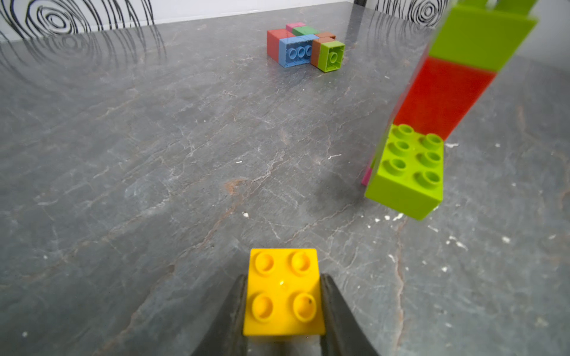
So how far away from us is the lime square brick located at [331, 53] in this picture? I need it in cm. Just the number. 29.7
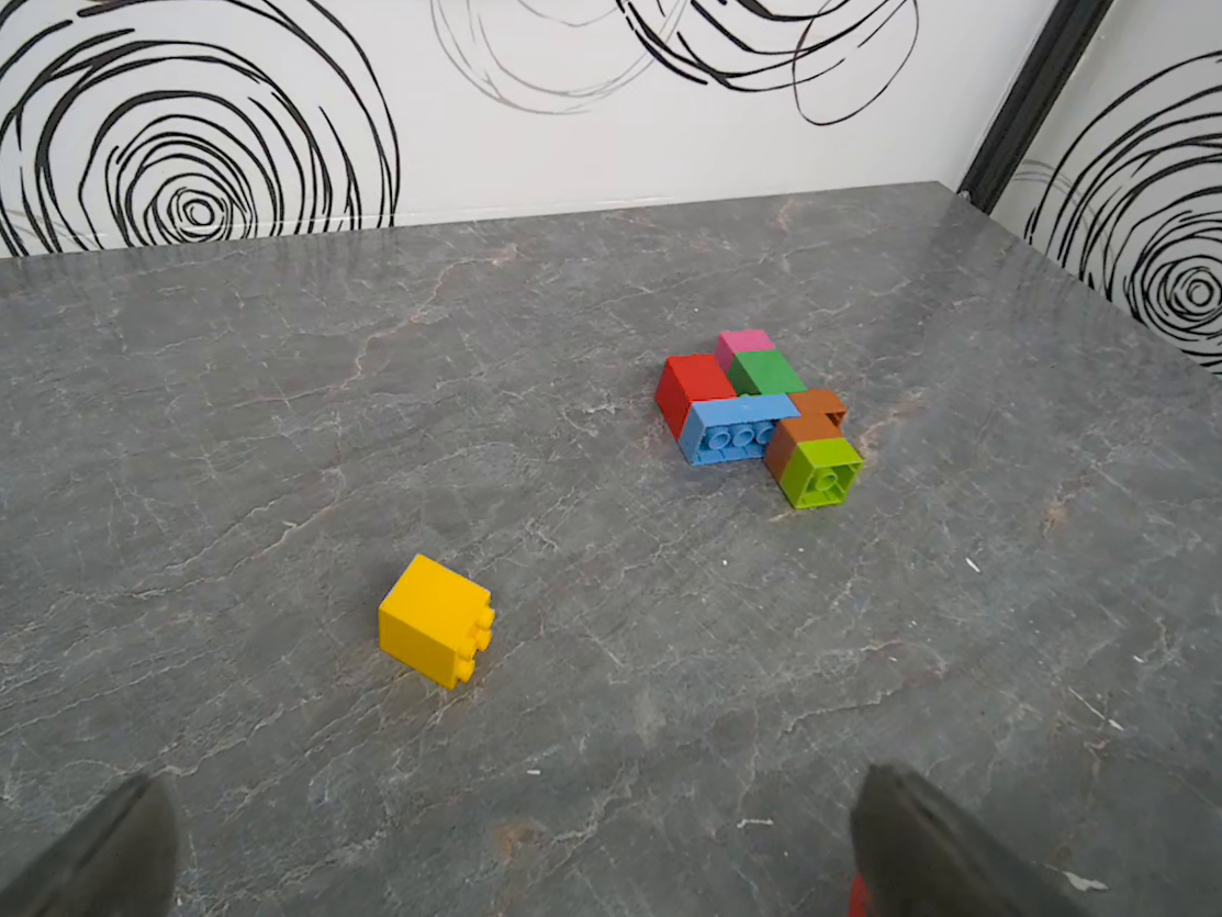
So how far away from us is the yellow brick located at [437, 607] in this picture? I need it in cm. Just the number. 31.9
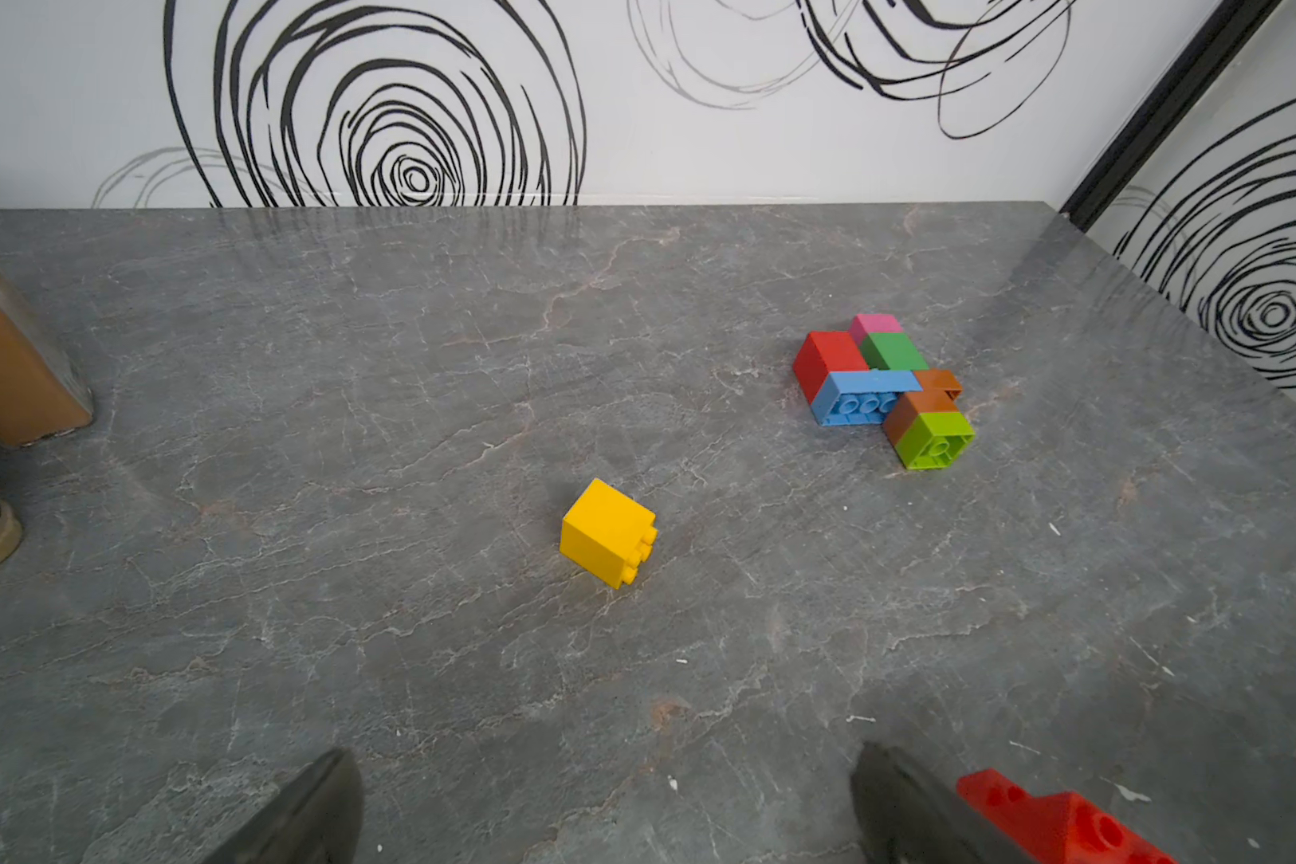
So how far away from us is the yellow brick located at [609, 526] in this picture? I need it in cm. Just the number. 27.4
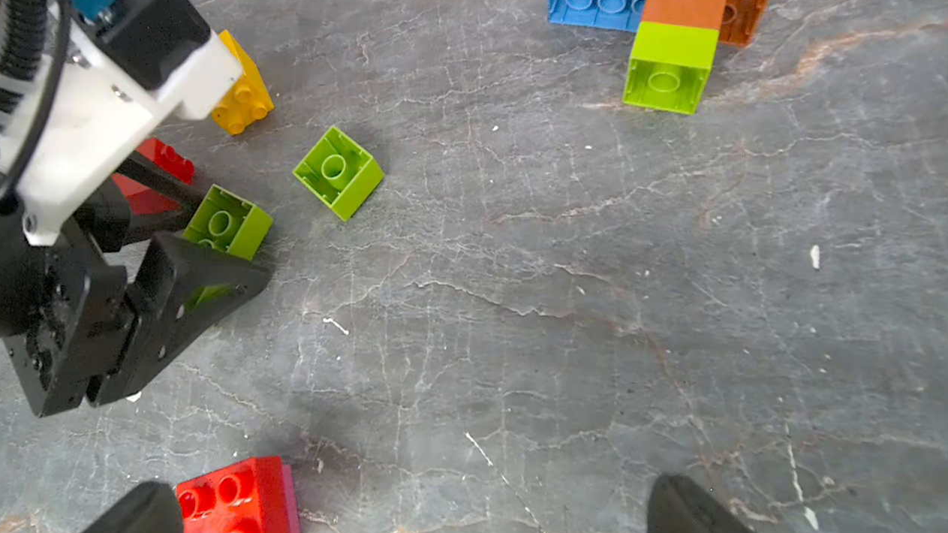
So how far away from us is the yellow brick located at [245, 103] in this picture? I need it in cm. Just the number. 29.3
